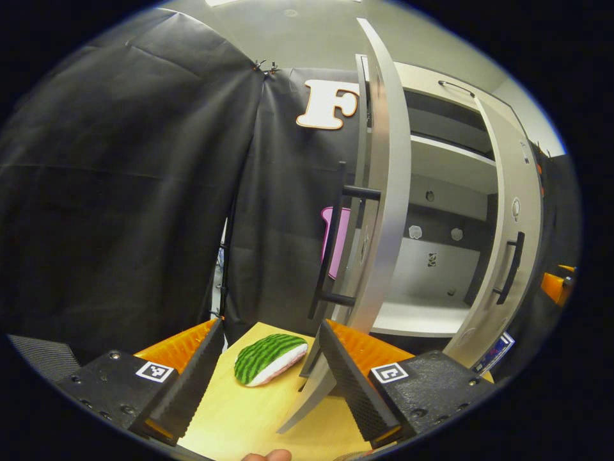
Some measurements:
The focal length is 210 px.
Comparing how far the spot at <213, 309> and the spot at <187, 169> are from the camera, the farther is the spot at <213, 309>.
The straight-line distance between the spot at <312, 244> and the spot at <187, 169> is 49.0cm.
The depth at the spot at <312, 244> is 72.4cm.
